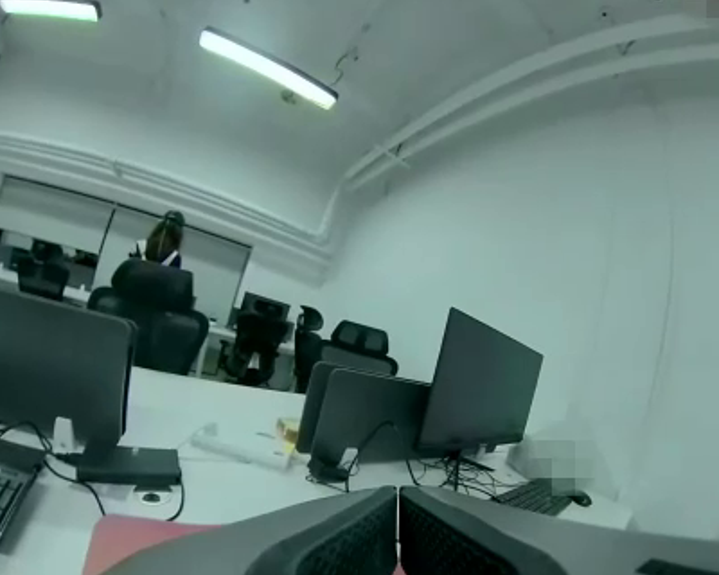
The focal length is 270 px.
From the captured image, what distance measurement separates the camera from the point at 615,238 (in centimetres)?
97.6

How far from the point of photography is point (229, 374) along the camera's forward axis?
2.463 metres

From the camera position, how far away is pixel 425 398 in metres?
0.693

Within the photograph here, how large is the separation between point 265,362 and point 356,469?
227.6 centimetres

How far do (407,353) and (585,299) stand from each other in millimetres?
1226

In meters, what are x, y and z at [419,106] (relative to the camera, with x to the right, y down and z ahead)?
(0.534, -1.807, 2.520)

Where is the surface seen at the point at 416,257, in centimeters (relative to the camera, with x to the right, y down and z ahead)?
(46.0, -25.3, 223.9)

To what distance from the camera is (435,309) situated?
1831 mm

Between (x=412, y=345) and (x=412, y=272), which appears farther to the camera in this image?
(x=412, y=272)

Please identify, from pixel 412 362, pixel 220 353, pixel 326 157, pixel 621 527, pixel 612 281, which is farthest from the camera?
pixel 326 157

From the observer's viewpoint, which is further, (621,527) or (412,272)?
(412,272)

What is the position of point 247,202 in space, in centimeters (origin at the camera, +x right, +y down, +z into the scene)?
(-117.1, -91.8, 284.5)

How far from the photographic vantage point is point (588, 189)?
117.4 cm

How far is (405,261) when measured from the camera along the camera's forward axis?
7.728 ft

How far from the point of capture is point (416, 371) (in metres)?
1.778

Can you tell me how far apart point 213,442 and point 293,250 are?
3.276 metres

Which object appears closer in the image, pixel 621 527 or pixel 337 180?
pixel 621 527

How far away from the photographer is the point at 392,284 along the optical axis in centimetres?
238.3

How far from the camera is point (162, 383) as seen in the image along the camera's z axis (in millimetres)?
808

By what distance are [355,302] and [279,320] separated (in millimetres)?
778

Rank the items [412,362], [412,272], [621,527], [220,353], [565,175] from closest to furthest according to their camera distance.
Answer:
[621,527] → [565,175] → [412,362] → [412,272] → [220,353]

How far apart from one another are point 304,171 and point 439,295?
2.389 m

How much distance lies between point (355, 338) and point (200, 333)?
2.902 feet
